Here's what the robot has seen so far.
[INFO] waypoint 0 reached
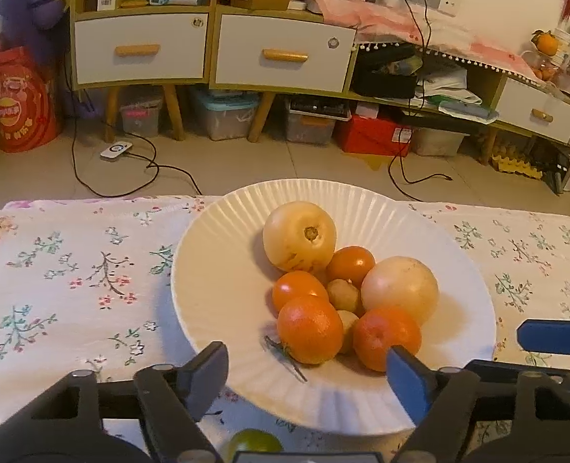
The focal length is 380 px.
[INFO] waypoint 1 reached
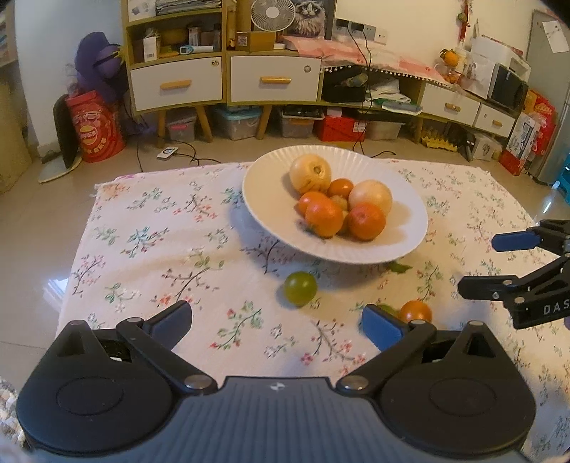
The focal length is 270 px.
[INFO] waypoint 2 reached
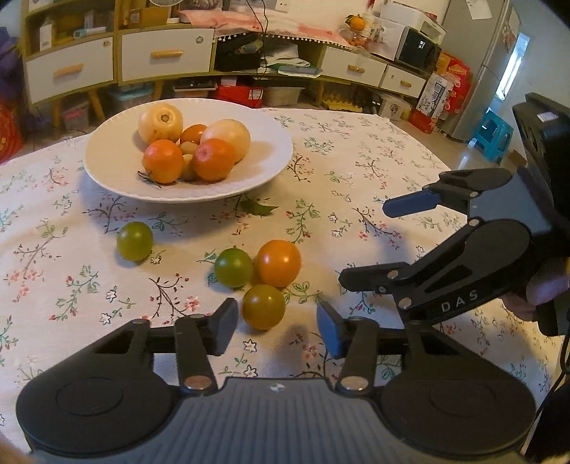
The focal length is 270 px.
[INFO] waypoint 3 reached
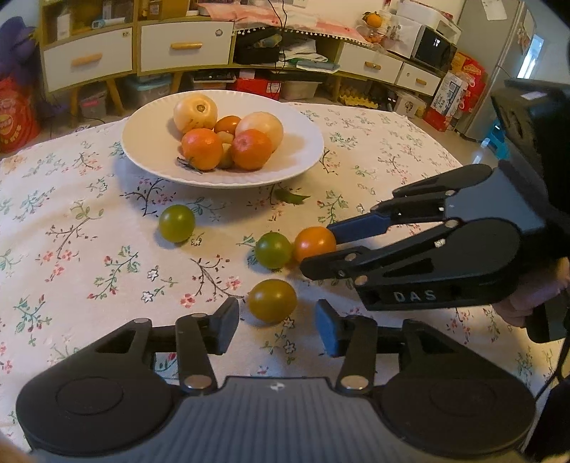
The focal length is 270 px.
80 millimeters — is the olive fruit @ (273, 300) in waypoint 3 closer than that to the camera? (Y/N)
N

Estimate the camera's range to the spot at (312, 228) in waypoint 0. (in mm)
243 millimeters

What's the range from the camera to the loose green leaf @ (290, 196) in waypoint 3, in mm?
259 millimeters

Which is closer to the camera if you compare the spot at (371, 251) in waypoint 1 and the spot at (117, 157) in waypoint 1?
the spot at (371, 251) in waypoint 1

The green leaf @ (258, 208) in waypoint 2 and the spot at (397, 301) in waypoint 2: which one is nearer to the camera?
the spot at (397, 301) in waypoint 2

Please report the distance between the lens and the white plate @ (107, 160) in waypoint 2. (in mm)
199 millimeters

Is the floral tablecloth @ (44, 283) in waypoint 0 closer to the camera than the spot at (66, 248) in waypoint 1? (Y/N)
Y

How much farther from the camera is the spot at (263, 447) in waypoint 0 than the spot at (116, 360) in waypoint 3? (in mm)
93 millimeters

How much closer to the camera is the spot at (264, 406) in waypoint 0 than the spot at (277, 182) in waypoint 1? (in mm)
157 millimeters

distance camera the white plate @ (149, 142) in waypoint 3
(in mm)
228 millimeters

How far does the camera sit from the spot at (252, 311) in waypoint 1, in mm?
220 millimeters

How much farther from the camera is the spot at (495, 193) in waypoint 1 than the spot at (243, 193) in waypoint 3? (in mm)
154 millimeters

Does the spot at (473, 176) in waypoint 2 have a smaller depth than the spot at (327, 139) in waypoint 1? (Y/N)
Y

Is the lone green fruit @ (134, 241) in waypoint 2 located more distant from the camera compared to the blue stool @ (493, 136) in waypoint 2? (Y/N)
N

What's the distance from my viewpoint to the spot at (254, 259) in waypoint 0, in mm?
255 millimeters

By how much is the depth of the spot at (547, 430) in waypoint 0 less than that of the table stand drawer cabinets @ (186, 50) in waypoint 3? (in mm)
716 millimeters

